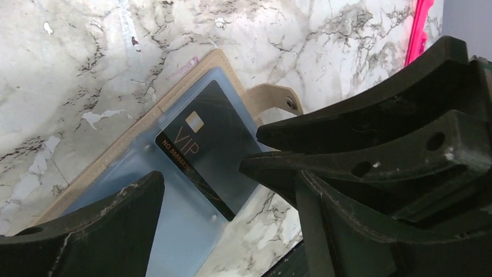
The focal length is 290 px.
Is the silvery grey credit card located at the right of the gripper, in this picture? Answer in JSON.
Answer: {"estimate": false}
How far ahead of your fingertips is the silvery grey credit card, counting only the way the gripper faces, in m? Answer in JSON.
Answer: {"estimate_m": 0.034}
